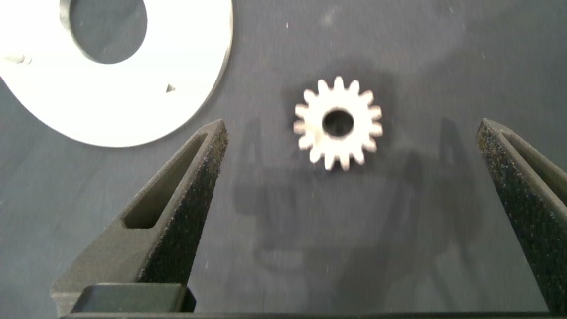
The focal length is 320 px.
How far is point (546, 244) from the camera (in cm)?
8.5
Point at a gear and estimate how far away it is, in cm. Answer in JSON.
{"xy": [339, 104], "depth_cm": 15.7}
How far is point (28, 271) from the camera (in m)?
0.210
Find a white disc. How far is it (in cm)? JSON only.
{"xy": [109, 104], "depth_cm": 17.9}
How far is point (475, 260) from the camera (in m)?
0.185
